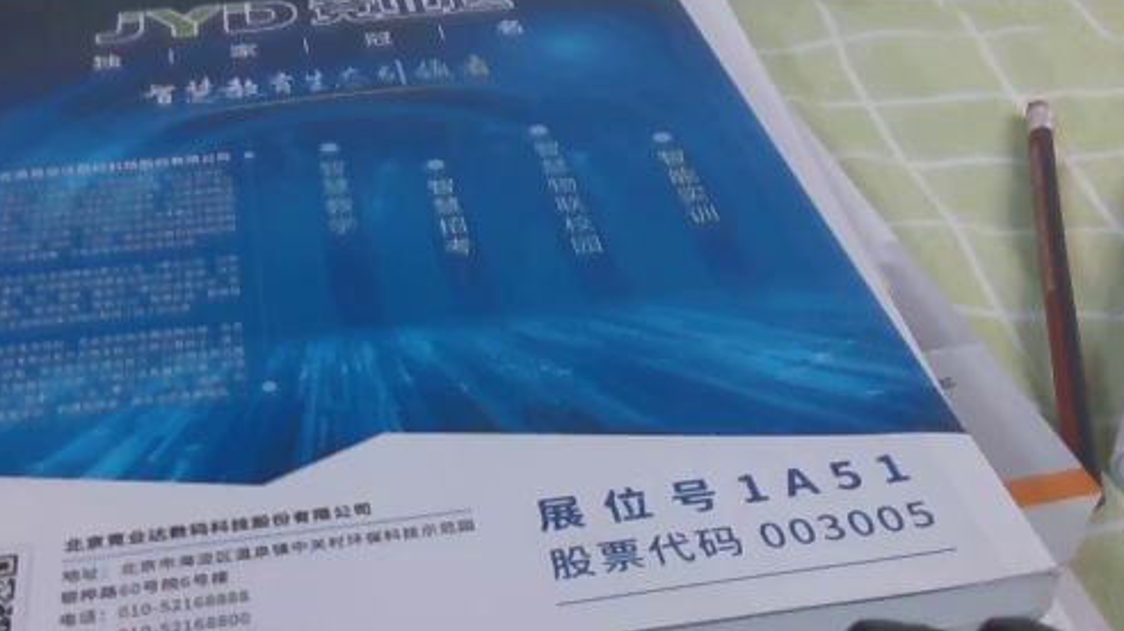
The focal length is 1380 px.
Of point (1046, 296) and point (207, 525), point (1046, 296) is lower.
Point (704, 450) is 4 cm above the tabletop.
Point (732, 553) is 4 cm above the tabletop.
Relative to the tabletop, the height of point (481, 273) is 4 cm.
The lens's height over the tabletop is 22 cm.
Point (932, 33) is 0 cm above the tabletop.
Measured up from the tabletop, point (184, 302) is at 4 cm.
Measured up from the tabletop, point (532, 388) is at 4 cm.
